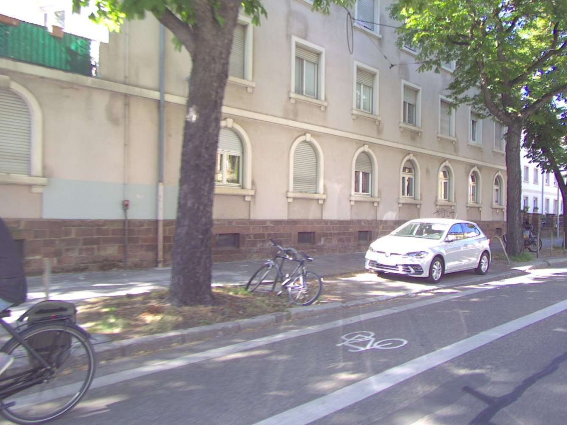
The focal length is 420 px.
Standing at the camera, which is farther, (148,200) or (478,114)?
(478,114)

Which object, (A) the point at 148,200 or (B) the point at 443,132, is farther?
(B) the point at 443,132

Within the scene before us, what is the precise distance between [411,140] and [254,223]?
891 centimetres

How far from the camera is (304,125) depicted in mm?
13502

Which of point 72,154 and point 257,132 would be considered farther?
point 257,132

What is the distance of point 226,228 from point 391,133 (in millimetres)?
8552

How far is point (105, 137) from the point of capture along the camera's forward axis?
31.0 ft

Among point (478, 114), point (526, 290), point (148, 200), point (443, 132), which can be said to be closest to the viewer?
point (526, 290)

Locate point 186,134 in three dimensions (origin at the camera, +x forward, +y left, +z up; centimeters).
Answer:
(600, 139, 107)

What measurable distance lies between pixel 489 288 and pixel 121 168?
8.60 metres

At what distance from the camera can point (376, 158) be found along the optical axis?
16.1m

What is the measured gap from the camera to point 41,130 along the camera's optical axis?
28.2ft

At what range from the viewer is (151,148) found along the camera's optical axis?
1016 centimetres

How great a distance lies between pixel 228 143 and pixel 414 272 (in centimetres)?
598

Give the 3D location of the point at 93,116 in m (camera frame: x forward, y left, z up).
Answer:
(9.30, 4.21, 2.06)

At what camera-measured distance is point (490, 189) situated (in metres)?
22.8

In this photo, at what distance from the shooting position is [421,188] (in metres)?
18.2

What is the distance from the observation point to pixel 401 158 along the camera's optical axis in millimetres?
17208

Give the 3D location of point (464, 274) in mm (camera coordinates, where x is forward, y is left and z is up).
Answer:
(11078, -4707, -1550)

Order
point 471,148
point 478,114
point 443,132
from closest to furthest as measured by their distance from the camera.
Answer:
point 478,114 < point 443,132 < point 471,148

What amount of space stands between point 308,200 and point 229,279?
18.7 feet

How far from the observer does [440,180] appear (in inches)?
757

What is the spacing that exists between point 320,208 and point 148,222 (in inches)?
238
